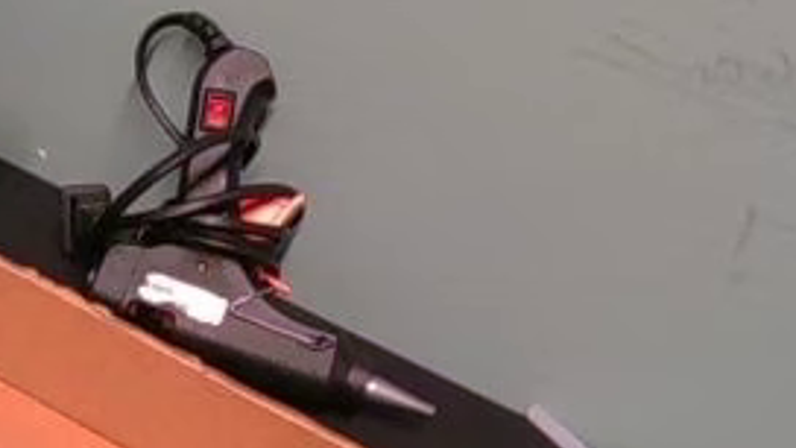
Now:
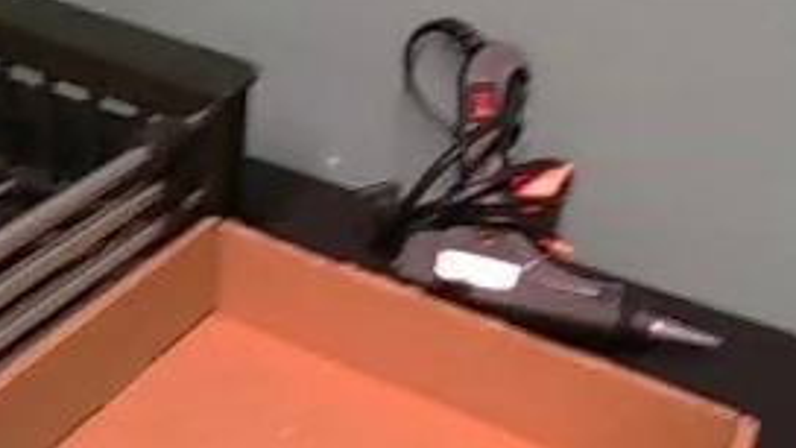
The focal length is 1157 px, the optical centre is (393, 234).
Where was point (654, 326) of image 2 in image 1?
[368, 385]
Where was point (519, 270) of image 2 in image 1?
[229, 305]
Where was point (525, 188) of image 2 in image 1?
[250, 214]
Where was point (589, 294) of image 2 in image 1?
[303, 341]
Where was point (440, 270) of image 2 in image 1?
[143, 293]
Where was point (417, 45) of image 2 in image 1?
[155, 38]
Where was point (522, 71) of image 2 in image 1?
[267, 85]
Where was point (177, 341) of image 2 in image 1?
out of view
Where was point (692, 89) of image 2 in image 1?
[444, 136]
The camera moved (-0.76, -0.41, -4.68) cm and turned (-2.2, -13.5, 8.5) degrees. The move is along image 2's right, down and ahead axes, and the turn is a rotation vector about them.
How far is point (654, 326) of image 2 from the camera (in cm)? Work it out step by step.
Same point in image 1: (368, 385)
Lens distortion: small
With the camera's turn undone = (368, 385) rotated by (2.2, 13.5, -8.5) degrees = (663, 325)
Shift in x = 663 - 654 = 9 px, too small to triangulate
Depth by eye ~ 44.0 cm
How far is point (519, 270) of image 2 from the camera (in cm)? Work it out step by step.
Same point in image 1: (229, 305)
Lens distortion: small
With the camera's turn undone = (229, 305) rotated by (2.2, 13.5, -8.5) degrees = (511, 263)
Shift in x = 511 - 519 = -8 px, too small to triangulate
Depth by eye ~ 44.3 cm
